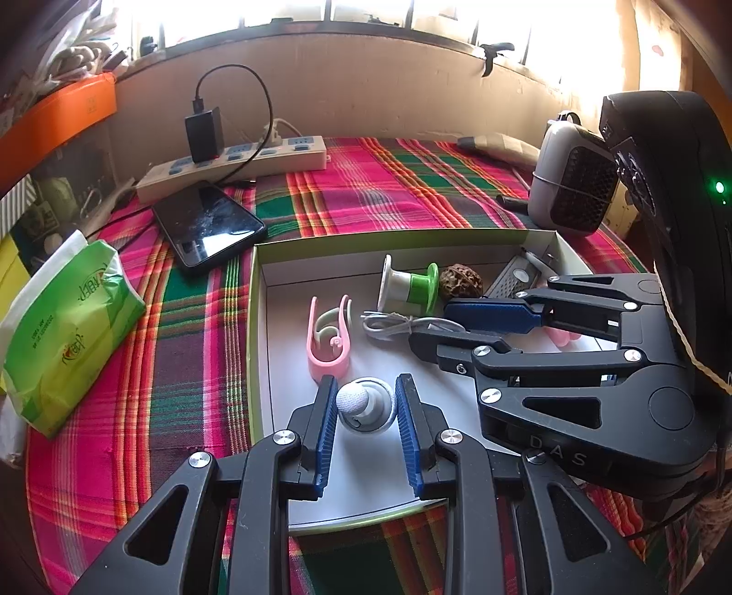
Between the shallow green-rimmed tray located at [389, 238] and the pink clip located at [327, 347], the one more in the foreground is the pink clip.
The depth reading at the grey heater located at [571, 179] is 21.1 cm.
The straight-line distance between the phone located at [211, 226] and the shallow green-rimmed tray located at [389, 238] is 15.5 cm.
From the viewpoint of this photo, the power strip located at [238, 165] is 27.4 cm away.
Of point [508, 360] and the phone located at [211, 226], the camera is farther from the phone located at [211, 226].
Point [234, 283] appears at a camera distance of 18.0 cm.
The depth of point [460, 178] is 33.6 cm.
